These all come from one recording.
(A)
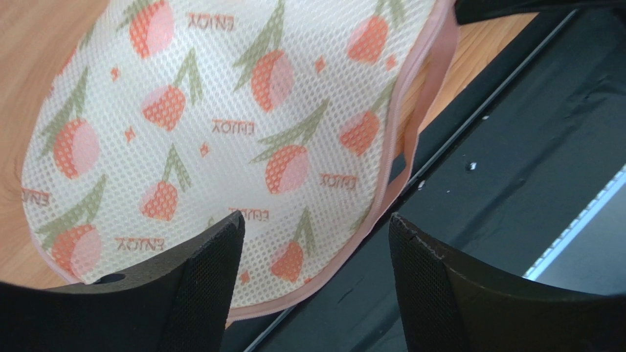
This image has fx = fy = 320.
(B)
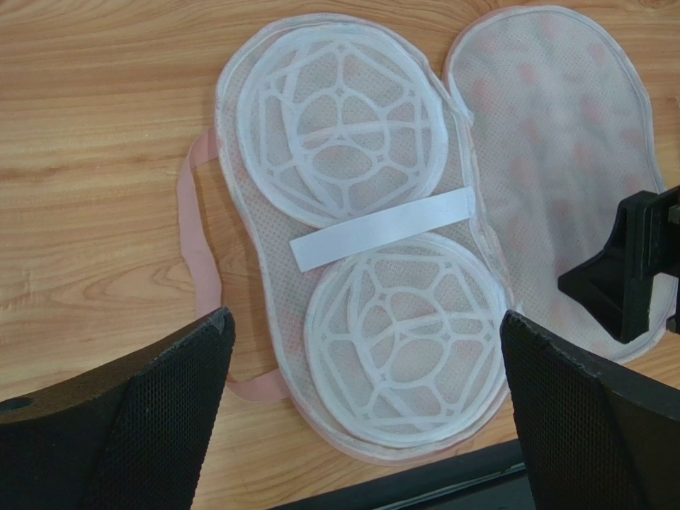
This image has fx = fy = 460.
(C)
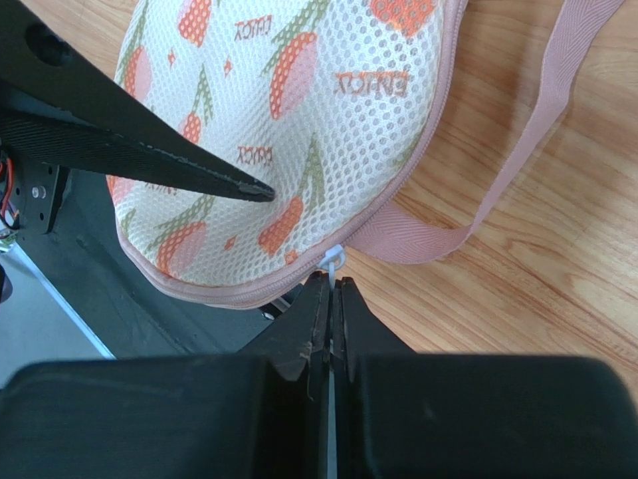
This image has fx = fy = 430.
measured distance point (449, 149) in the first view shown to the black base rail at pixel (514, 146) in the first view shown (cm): 5.3
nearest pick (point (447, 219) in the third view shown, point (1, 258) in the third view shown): point (447, 219) in the third view shown
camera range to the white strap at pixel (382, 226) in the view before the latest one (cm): 34.3
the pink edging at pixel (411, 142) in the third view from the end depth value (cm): 23.5
